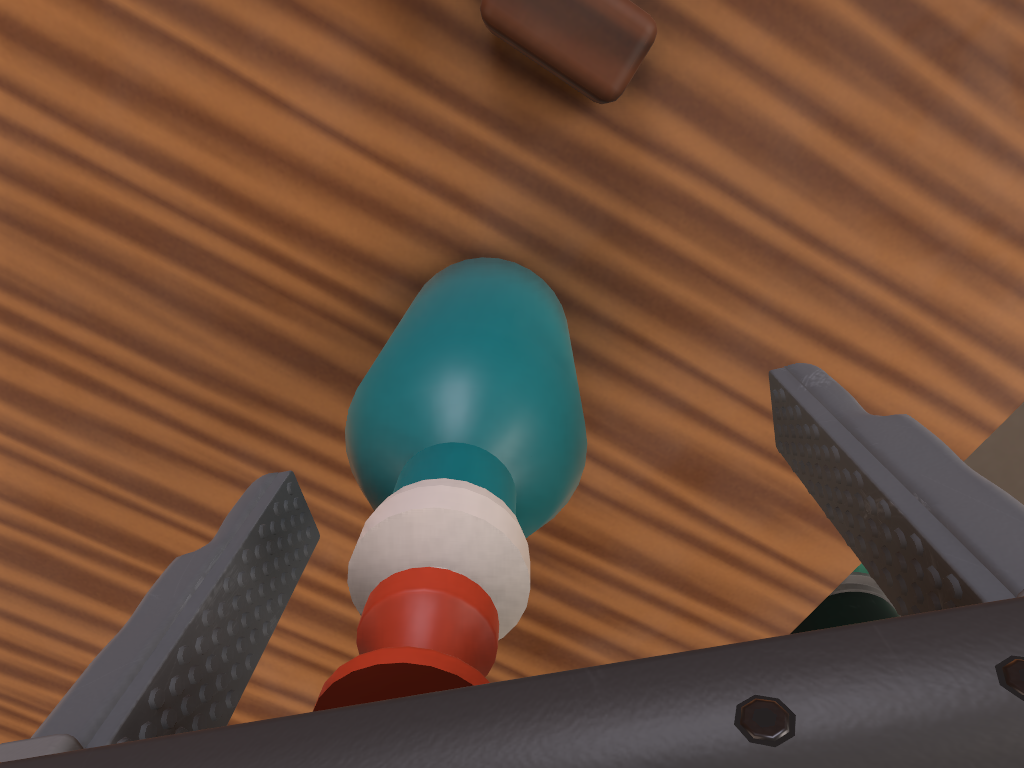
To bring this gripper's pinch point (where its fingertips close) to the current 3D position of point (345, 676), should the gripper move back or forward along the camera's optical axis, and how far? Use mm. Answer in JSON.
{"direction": "back", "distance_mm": 70}

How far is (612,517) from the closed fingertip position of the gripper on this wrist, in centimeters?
13.3

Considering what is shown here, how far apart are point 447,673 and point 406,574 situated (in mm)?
22

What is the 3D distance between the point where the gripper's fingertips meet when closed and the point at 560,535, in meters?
0.14

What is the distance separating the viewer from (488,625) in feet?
0.32

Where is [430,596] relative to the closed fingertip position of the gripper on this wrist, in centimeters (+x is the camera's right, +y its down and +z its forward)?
(-1.6, 1.4, -5.6)

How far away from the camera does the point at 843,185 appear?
22.0cm

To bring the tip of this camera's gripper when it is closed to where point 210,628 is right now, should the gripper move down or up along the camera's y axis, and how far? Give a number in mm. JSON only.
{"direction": "down", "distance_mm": 25}

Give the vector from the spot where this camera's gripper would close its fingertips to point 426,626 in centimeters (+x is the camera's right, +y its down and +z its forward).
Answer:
(-1.7, 1.8, -5.8)

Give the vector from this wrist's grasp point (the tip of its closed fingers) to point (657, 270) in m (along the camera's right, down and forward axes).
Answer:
(0.048, -0.058, 0.081)

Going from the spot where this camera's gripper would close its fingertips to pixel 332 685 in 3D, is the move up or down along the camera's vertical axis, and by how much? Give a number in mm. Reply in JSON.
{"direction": "down", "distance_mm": 21}

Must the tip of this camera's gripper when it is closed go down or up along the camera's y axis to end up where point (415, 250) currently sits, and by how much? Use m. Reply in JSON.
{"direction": "up", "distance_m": 0.065}

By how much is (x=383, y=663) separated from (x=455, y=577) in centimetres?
2.1

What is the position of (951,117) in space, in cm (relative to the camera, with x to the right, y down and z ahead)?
(14.3, -8.7, 21.1)

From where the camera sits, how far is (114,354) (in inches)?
9.86

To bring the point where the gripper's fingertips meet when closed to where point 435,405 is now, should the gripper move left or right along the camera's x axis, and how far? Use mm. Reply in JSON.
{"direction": "left", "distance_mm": 20}

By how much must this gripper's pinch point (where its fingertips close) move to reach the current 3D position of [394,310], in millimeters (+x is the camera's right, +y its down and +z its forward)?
(-48, -45, 89)

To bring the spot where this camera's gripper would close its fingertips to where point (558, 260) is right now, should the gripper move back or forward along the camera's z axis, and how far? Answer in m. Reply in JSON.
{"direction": "forward", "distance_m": 0.080}

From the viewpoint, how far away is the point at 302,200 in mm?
226
